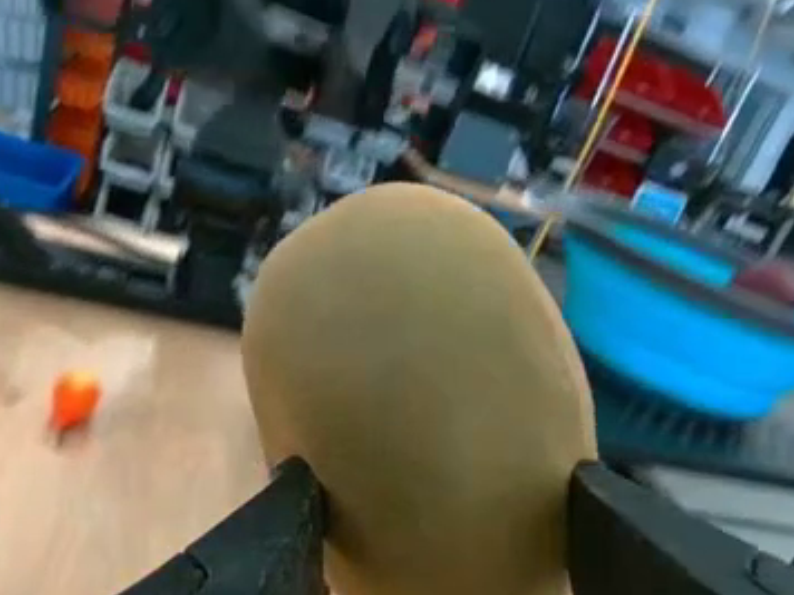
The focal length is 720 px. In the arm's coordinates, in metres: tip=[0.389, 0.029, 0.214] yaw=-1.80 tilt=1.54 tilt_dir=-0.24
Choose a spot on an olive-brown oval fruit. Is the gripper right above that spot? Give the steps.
Olive-brown oval fruit: pixel (415, 408)
Going straight down, the gripper lands at: (438, 489)
Offset right in the picture ≈ -0.009 m
Offset up in the picture ≈ -0.006 m (measured in the arm's xy plane; from this camera angle, the point appears above the landing spot)
Picture right, in the arm's axes = (cos(yaw), sin(yaw)) = (cos(-1.80), sin(-1.80)) = (-0.227, -0.974)
Picture up, in the arm's axes = (-sin(yaw), cos(yaw)) = (0.974, -0.227)
Move = offset right · picture right + offset up · picture up = -0.009 · (-0.227, -0.974) + (-0.006) · (0.974, -0.227) = (-0.004, 0.010) m
New position = tip + move = (0.389, 0.029) + (-0.004, 0.010) = (0.385, 0.039) m
Distance to move = √((-0.004)² + 0.010²) = 0.011 m
Lined up (within 0.02 m)? 0.011 < 0.02, so yes
